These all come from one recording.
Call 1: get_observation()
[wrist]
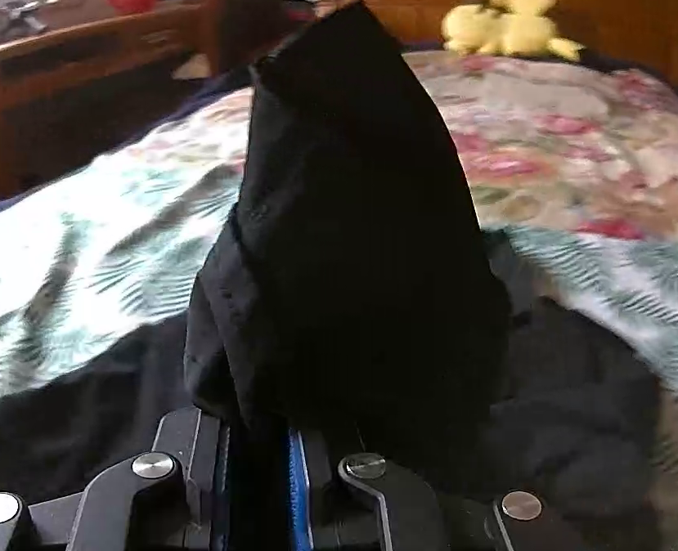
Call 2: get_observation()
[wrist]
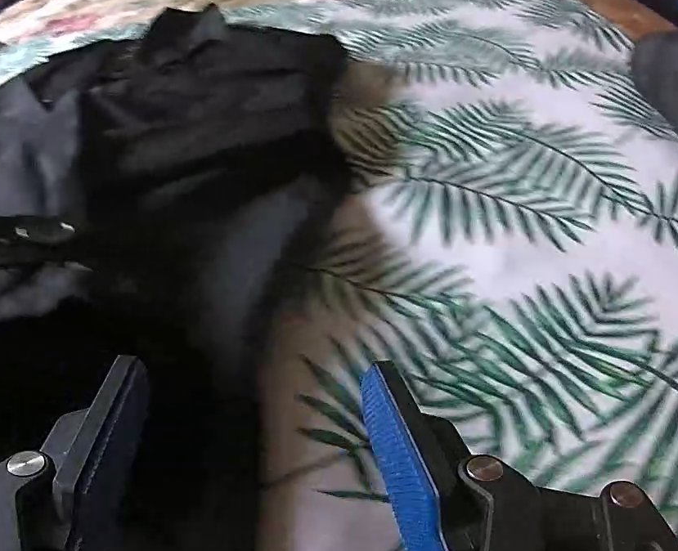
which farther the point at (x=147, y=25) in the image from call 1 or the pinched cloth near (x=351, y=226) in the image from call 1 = the point at (x=147, y=25) in the image from call 1
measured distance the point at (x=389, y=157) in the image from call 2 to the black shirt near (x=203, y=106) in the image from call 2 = 17 cm
